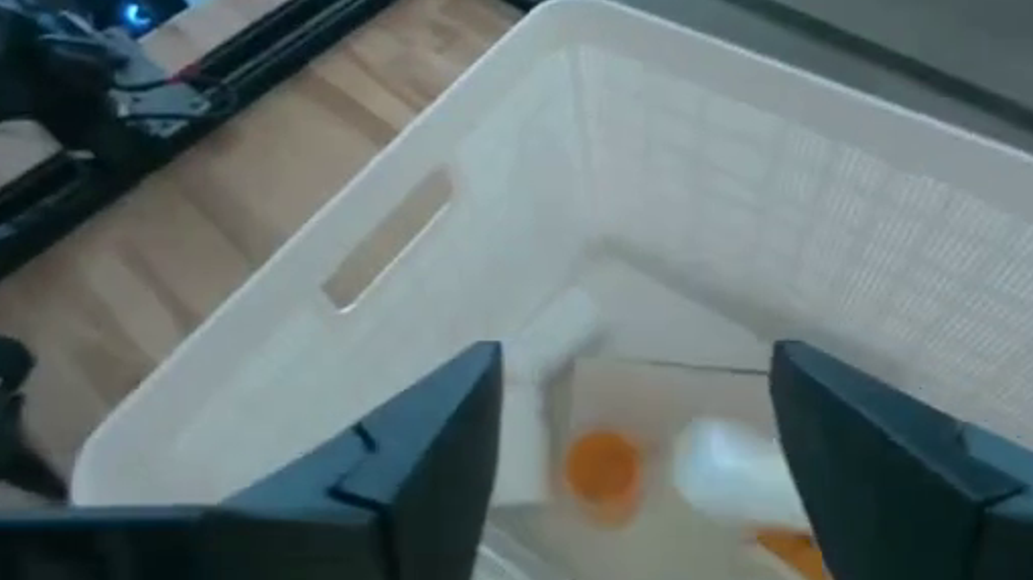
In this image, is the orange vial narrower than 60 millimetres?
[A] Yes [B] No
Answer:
A
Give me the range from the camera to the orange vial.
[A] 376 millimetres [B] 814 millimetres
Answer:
A
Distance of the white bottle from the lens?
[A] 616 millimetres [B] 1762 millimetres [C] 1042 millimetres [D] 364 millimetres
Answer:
D
